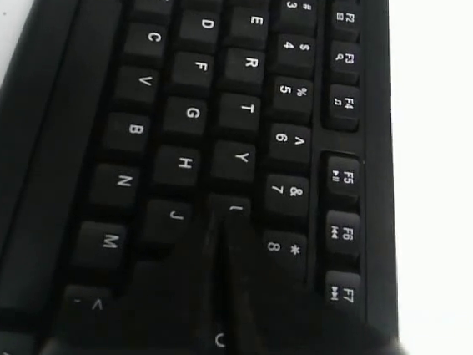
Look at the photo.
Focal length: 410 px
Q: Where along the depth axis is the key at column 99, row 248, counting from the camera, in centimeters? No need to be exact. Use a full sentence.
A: The distance between the lens and the key at column 99, row 248 is 13cm.
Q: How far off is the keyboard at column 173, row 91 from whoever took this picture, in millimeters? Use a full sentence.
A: The keyboard at column 173, row 91 has a depth from the camera of 149mm.
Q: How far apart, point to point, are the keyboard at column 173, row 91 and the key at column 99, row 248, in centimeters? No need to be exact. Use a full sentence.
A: The real-world distance between the keyboard at column 173, row 91 and the key at column 99, row 248 is approximately 6cm.
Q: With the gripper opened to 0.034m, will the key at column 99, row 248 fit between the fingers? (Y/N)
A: Y.
